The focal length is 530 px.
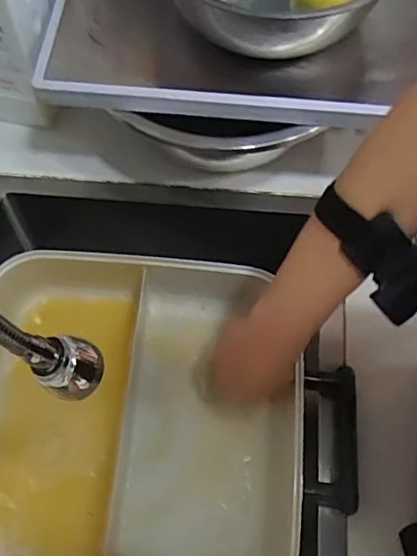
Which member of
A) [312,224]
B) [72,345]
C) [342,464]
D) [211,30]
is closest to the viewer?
[72,345]

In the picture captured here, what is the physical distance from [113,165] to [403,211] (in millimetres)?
357

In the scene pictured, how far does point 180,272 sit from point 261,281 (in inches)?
3.11

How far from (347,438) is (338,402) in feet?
0.107

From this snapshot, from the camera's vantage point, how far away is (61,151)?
61.5cm

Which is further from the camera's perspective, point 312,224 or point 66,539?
point 66,539

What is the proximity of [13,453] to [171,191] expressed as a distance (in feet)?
1.067

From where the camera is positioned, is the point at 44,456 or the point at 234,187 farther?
the point at 234,187

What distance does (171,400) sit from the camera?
51.5 centimetres

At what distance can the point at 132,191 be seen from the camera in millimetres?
598

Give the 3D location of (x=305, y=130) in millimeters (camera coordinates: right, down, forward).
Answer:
(86, -129, 516)

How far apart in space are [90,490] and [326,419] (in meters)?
0.231

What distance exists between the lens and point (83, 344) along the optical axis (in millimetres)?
336

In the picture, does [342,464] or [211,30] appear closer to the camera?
[342,464]

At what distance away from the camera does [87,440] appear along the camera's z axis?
507mm

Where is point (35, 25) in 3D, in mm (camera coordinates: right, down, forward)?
(-174, -245, 545)

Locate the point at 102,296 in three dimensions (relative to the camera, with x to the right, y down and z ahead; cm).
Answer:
(-11.8, 2.4, 57.2)

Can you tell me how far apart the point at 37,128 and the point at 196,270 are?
26.6cm

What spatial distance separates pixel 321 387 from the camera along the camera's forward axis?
48.1 centimetres

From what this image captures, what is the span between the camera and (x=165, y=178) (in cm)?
60.6

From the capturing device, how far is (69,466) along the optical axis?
0.486 meters

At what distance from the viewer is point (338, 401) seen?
474 millimetres

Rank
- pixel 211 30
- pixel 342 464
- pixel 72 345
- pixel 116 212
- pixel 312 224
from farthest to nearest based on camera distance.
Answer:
1. pixel 116 212
2. pixel 211 30
3. pixel 342 464
4. pixel 312 224
5. pixel 72 345
